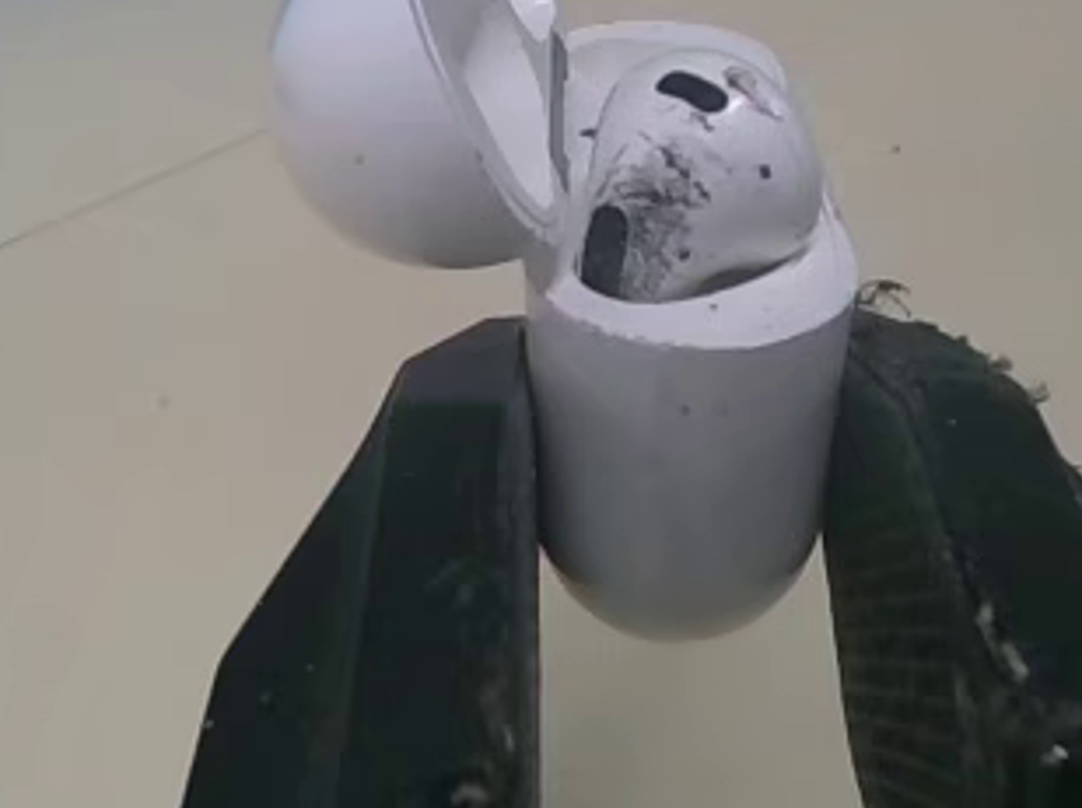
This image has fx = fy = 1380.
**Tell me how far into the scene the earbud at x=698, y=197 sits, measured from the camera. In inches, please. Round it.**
Approximately 3 inches.

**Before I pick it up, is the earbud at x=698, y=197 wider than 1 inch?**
nope

